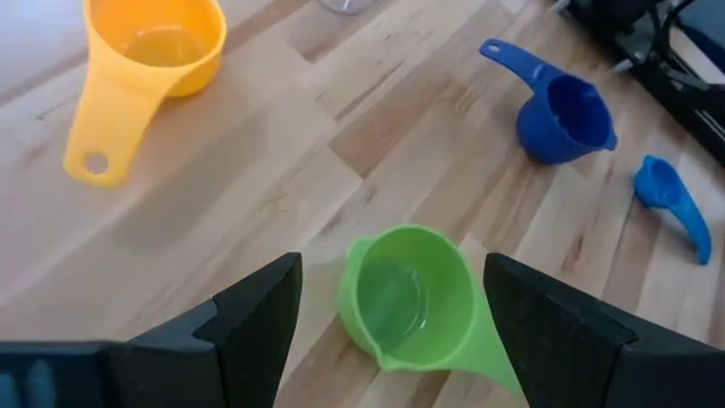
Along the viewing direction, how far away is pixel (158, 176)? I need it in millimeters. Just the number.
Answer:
220
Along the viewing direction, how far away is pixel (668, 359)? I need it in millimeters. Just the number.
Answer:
51
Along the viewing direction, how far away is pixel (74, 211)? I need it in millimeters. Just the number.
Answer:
199
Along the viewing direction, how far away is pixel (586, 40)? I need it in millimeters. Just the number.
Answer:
440
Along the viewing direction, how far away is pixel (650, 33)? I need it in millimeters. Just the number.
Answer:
435
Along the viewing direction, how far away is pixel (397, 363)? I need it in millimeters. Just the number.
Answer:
192
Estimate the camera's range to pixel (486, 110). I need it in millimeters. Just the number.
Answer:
341
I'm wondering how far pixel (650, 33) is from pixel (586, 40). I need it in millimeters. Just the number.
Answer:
74
